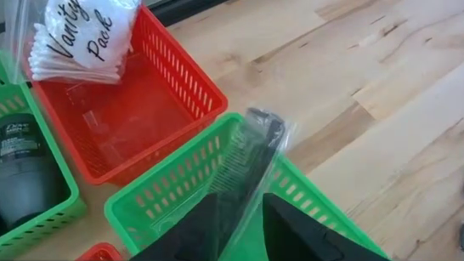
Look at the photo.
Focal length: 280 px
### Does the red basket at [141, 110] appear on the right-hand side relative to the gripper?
no

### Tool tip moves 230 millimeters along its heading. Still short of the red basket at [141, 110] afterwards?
no

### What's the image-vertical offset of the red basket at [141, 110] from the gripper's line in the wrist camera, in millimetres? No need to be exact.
Roughly 5 millimeters up.

